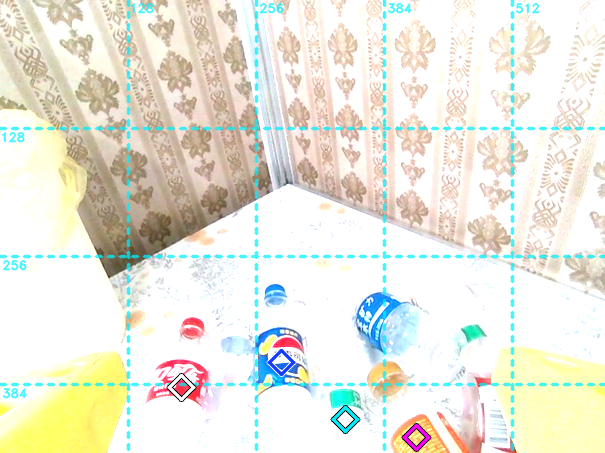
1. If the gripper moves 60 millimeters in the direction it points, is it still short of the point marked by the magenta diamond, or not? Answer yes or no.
yes
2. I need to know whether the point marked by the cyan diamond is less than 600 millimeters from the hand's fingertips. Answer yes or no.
yes
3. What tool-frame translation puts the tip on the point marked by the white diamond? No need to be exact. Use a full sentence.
Getting the fingertips onto the point marked by the white diamond requires moving 128 millimeters left, 241 millimeters down and 205 millimeters forward.
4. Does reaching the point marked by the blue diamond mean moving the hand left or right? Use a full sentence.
With respect to the fingers, the point marked by the blue diamond is located on the left.
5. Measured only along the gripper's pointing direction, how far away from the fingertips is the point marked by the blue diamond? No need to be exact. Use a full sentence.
The forward distance from the fingertips along the gripper's axis to the point marked by the blue diamond is 219 millimeters.
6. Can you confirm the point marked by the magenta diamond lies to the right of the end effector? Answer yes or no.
yes
